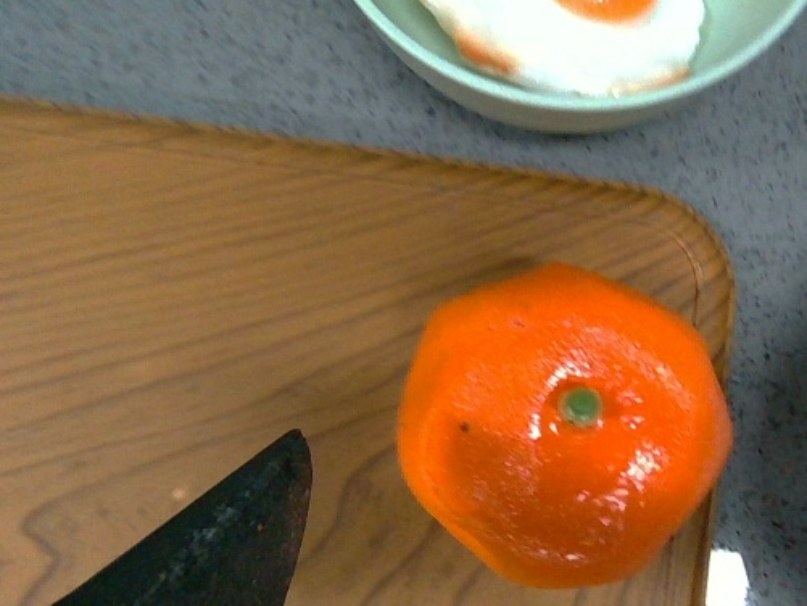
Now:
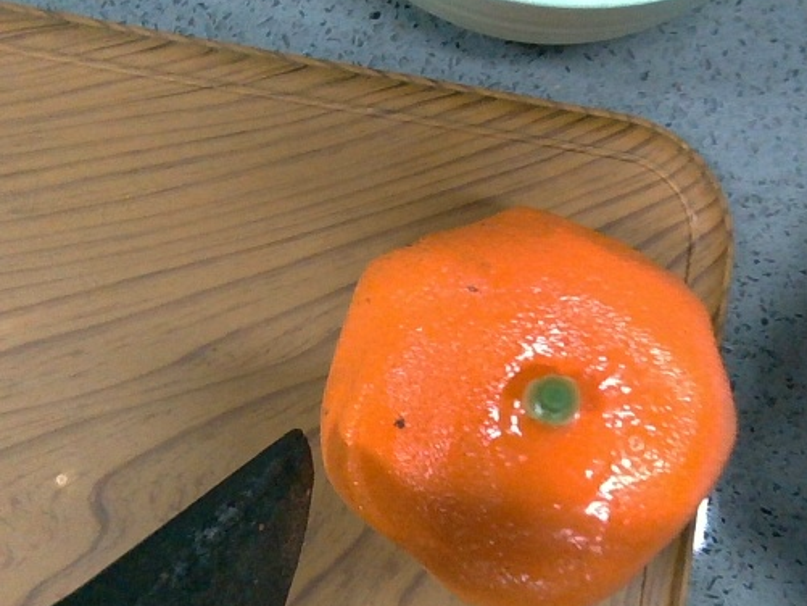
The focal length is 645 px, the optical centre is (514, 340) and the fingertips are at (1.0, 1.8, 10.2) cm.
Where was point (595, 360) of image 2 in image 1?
[613, 377]
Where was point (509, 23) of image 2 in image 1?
[540, 119]
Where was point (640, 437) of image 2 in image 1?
[650, 437]
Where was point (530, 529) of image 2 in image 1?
[566, 510]
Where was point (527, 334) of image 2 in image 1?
[561, 358]
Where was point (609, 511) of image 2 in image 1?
[629, 496]
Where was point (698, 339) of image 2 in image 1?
[694, 360]
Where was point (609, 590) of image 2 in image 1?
[633, 567]
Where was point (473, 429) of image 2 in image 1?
[520, 431]
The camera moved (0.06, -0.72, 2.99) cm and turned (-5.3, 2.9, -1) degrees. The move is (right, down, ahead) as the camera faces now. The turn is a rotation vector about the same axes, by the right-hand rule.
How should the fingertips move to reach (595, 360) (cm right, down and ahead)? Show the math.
Same point in image 1: (613, 377)
Lens distortion: small
Without the rotation = (613, 377) rotated by (5.3, -2.9, 1) degrees = (580, 319)
Disparity in y = 319 - 360 = -41 px
Pixels from centre = 319 - 340 = -21 px
Depth = (focal length × move down - pixels from centre × move ahead) / disparity = (645 × (-0.72) - (-21) × 2.99) / (-41) = (-464.4 - (-62.79)) / (-41) = -401.61 / (-41) = 9.8 cm
Right of the camera = (x - centre x) × depth / focal length = (595 - 514) × 9.8 / 645 = 1.2 cm
Down from the camera = (y - centre y) × depth / focal length = (360 - 340) × 9.8 / 645 = 0.3 cm
Offset = (right, down, depth) - fingertips = (1.2, 0.3, 9.8) - (1.0, 1.8, 10.2) = (0.2, -1.5, -0.4) cm
Between the fingers? maybe
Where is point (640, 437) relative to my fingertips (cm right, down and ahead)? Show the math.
Same point in image 1: (650, 437)
Lens distortion: small
Without the rotation = (650, 437) rotated by (5.3, -2.9, 1) degrees = (614, 378)
Disparity in y = 378 - 437 = -59 px
Pixels from centre = 378 - 340 = 38 px
Depth = (focal length × move down - pixels from centre × move ahead) / disparity = (645 × (-0.72) - 38 × 2.99) / (-59) = (-464.4 - 113.62) / (-59) = -578.02 / (-59) = 9.8 cm
Right of the camera = (x - centre x) × depth / focal length = (640 - 514) × 9.8 / 645 = 1.9 cm
Down from the camera = (y - centre y) × depth / focal length = (437 - 340) × 9.8 / 645 = 1.5 cm
Offset = (right, down, depth) - fingertips = (1.9, 1.5, 9.8) - (1.0, 1.8, 10.2) = (0.9, -0.3, -0.4) cm
Between the fingers? yes
